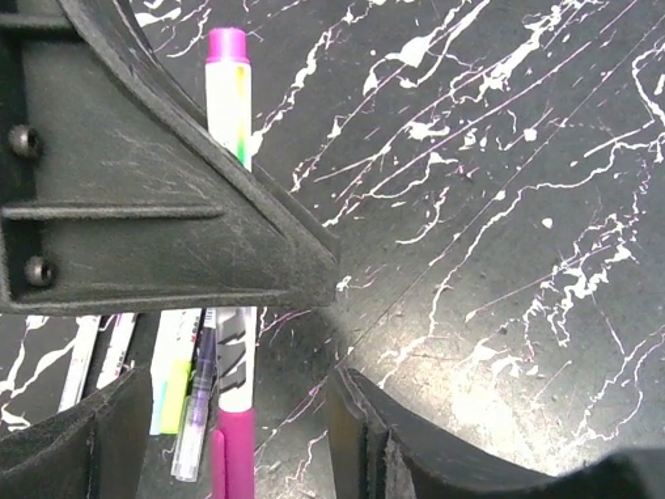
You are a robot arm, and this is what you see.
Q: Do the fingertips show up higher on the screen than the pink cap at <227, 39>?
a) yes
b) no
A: b) no
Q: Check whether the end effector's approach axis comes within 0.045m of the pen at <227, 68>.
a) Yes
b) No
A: b) No
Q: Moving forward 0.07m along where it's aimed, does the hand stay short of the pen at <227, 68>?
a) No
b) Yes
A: a) No
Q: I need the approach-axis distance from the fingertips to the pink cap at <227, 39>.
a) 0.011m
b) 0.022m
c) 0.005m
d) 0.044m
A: d) 0.044m
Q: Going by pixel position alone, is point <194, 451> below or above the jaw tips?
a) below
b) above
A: a) below
